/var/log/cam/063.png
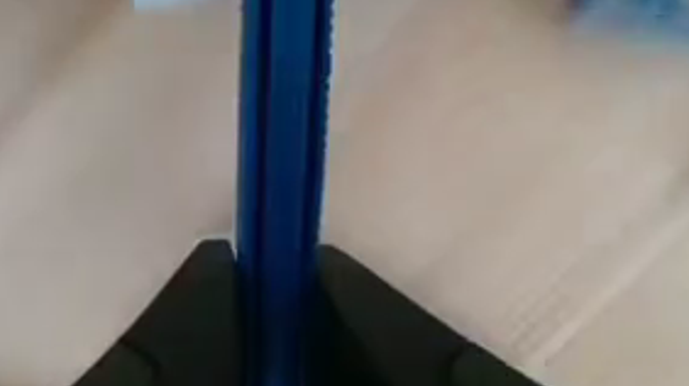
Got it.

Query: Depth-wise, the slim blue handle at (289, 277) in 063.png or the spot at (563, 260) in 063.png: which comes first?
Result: the slim blue handle at (289, 277) in 063.png
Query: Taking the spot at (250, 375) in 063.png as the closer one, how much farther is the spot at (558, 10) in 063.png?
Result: 9 centimeters
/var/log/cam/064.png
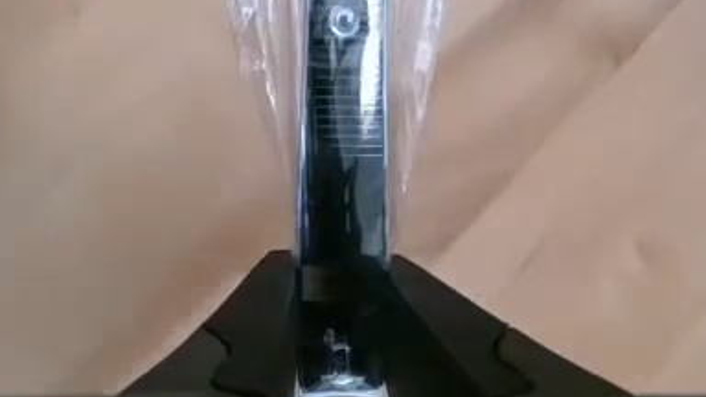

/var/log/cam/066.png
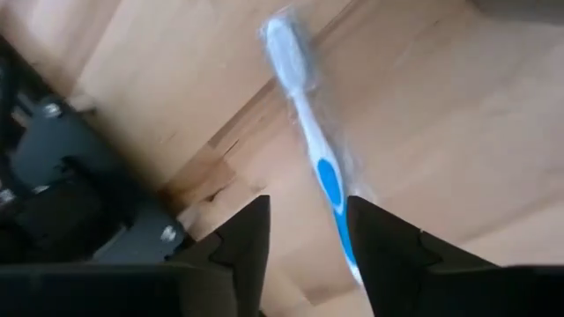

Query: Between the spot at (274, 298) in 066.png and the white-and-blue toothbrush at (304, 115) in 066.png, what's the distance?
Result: 15 centimeters
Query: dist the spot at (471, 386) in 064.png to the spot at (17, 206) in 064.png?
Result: 15 centimeters
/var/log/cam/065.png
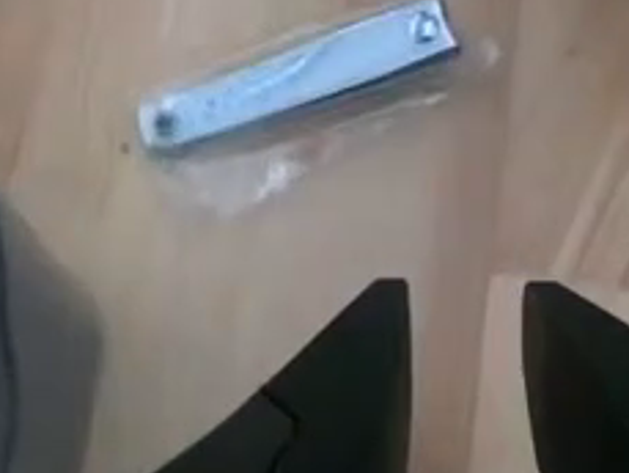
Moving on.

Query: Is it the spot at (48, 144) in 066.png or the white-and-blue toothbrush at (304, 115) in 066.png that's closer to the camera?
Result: the white-and-blue toothbrush at (304, 115) in 066.png
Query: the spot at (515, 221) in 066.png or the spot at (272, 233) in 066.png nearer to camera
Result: the spot at (515, 221) in 066.png
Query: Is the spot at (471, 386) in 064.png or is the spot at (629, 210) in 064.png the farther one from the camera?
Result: the spot at (629, 210) in 064.png
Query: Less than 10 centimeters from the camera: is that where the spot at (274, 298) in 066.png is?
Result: no
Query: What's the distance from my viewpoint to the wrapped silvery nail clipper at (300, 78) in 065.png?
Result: 22 centimeters
